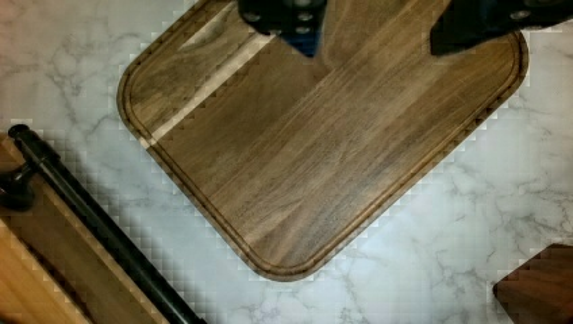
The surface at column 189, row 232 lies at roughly four hundred sixty-six millimetres from the camera.
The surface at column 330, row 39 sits four hundred sixty-six millimetres from the camera.
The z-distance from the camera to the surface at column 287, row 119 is four hundred fifty-eight millimetres.
